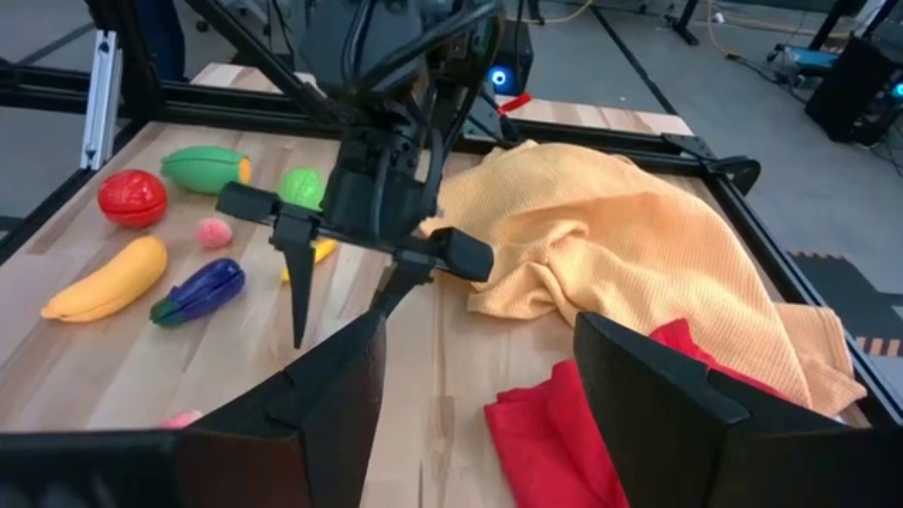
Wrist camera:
- How far is the purple eggplant displaced sideways from the gripper fingers? (in centimeters) No need to be exact. Answer in JSON. Positive means left.
- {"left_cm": 19}
- How far apart sideways are the gripper tips and the red tomato, and in what direction? (in centimeters) No need to be exact. Answer in JSON. Count left as positive.
- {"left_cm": 29}
- how far do I still have to push forward to be even with the purple eggplant
(in centimeters) No need to be exact. Answer in JSON.
- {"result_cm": 23}
- How far forward must the end effector still travel before its fingertips come level with the red tomato? (in centimeters) No need to be exact. Answer in JSON.
- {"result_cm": 30}
- Give the depth of the banana at (x=107, y=289) relative to the camera. (in centimeters) No need to be exact. Answer in JSON.
- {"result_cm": 34}
- Which way to the banana at (x=107, y=289) from the tool tip, left or right? Answer in JSON.
- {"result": "left"}
